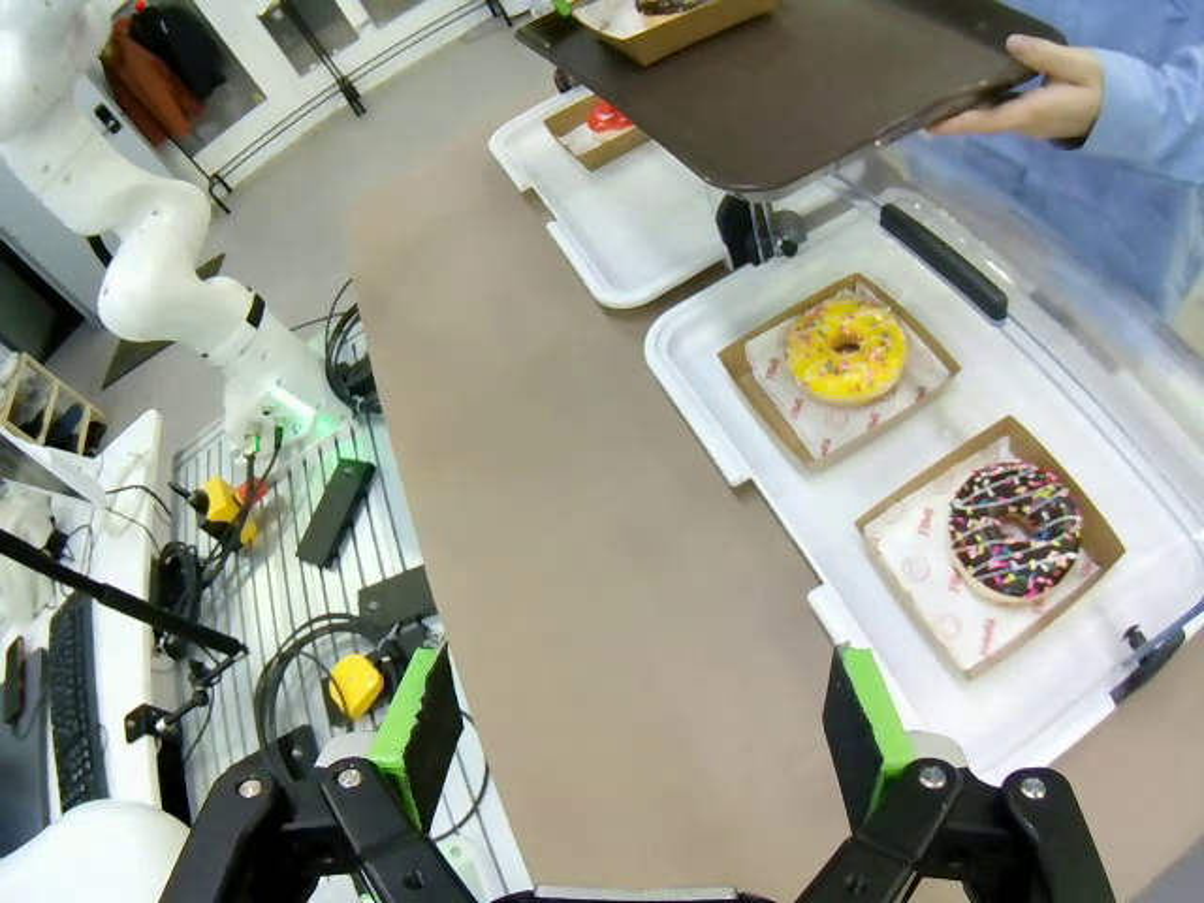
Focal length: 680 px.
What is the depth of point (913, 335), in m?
0.49
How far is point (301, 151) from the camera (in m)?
3.66
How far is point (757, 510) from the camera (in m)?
0.49
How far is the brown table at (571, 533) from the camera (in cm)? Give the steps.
True size ≈ 25.3 cm
Edges: (433, 579), (722, 483)
Size in the image = sqrt((722 - 433)^2 + (579 - 483)^2) = 305 px
Depth = focal length * true size / size in the image = 680 * 25.3 / 305 = 56.4 cm
